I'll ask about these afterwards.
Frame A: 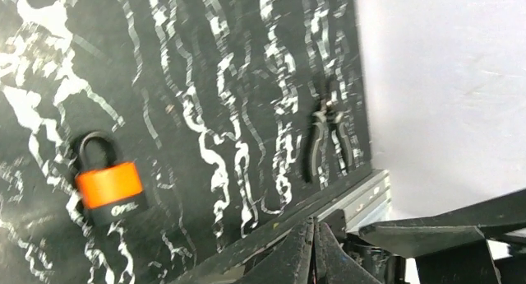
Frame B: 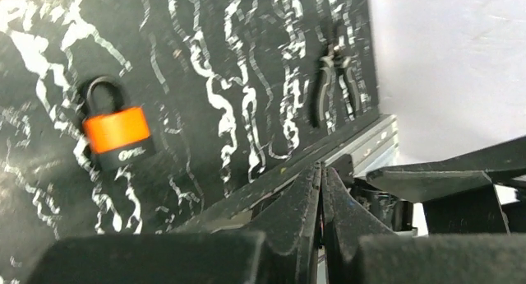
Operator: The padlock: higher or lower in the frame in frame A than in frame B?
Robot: lower
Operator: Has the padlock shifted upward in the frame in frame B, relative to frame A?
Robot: yes
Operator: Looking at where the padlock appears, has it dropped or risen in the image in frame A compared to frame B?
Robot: dropped
